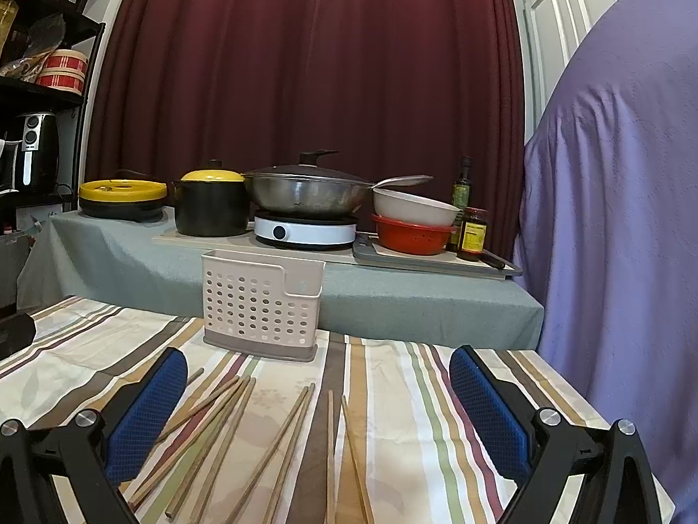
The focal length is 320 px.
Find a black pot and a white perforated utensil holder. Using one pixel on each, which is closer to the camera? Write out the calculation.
Black pot: pixel (211, 196), depth: about 75.7 cm
White perforated utensil holder: pixel (260, 299), depth: about 45.6 cm
Compare the depths: 45.6 < 75.7
Answer: white perforated utensil holder
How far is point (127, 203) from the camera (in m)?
0.76
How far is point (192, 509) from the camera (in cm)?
18.7
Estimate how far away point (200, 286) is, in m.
0.64
